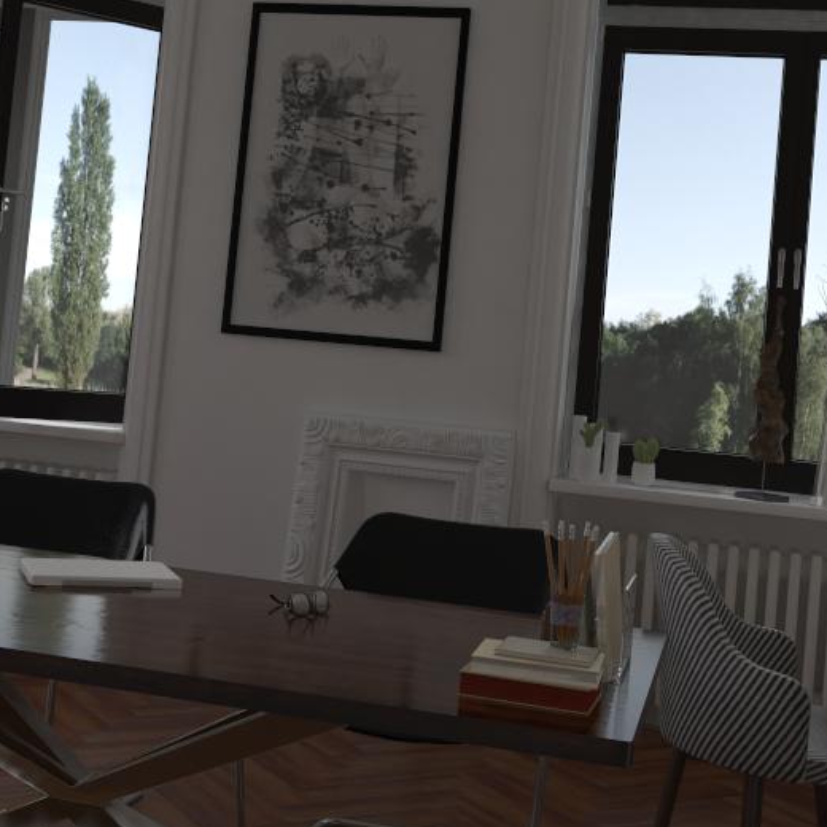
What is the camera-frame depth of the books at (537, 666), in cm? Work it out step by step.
Opposite edges: (471, 654), (602, 673)
True span parallel to the image plane ≈ 22.2 cm
Span in pixels = √((602 − 471)² + (673 − 654)²) = 132 px
Focal length ≈ 1410 px
Distance = focal length × true span / span in pixels = 1410 × 22.2 / 132 = 237.1 cm
